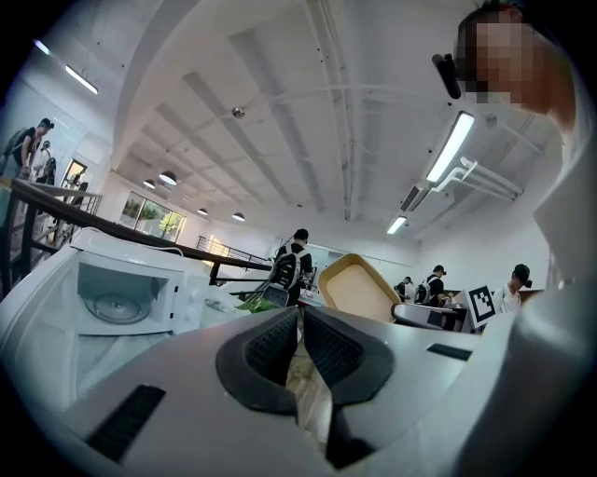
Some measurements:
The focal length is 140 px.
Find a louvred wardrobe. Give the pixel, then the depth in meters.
Not in this picture
Pixel (373, 232) closer than pixel (296, 154)? Write 1 for yes and 0 for no.
0
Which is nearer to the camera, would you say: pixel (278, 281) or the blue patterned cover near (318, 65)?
Not in this picture
Compare the depth of pixel (390, 194) and pixel (311, 138). Which is farther?
pixel (390, 194)
Find any container and give the pixel.
(359, 290)
